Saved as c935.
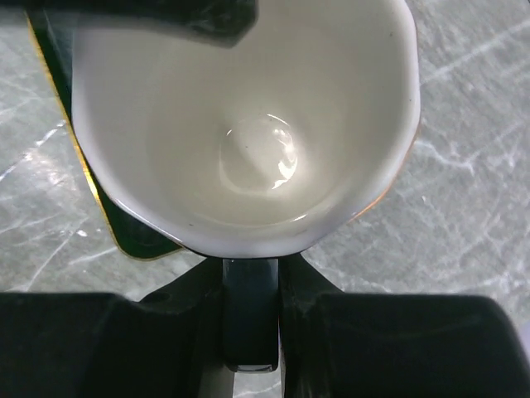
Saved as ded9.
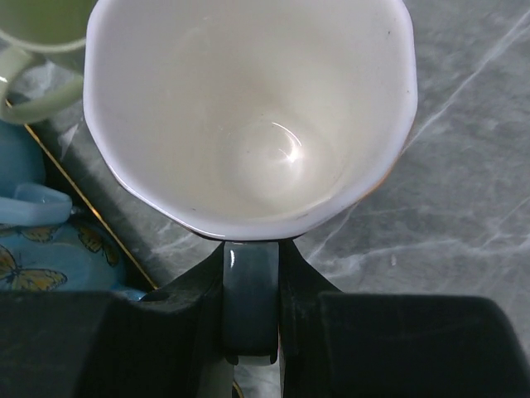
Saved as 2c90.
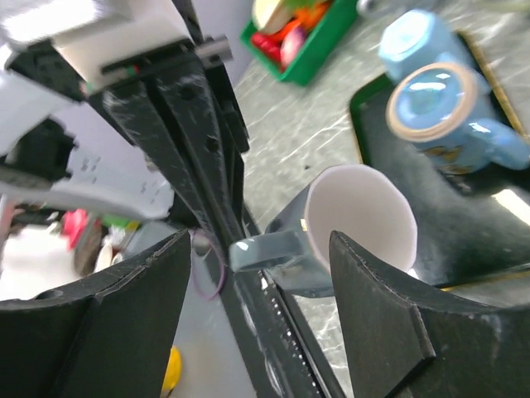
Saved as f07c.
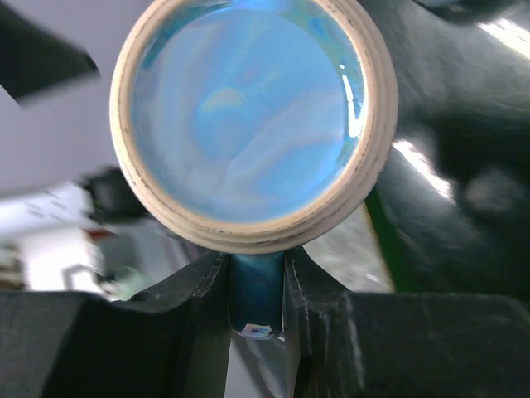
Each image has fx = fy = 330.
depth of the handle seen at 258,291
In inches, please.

4.3 in

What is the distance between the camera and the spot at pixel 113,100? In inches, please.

3.5 in

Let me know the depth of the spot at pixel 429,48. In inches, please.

9.5 in

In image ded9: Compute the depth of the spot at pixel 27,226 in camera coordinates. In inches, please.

7.5 in

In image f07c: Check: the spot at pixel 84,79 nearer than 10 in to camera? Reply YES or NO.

YES

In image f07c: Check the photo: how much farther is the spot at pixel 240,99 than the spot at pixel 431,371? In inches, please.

2.3 in

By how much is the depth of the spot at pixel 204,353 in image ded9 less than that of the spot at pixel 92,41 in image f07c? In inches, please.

21.1 in

